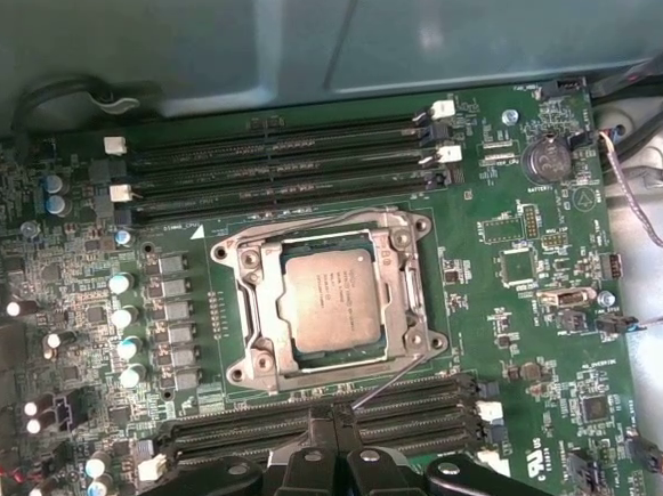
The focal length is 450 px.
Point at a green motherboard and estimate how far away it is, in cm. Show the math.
Location: (272, 259)
Opposite edges: (28, 352), (617, 293)
Apparent size = sqrt((617 - 28)^2 + (352 - 293)^2) = 592 px
Actual size ≈ 27.9 cm
Distance from the camera = focal length * actual size / apparent size = 450 * 27.9 / 592 = 21.2 cm
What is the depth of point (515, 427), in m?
0.214
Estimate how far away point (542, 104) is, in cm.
22.2
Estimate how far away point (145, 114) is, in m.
0.202
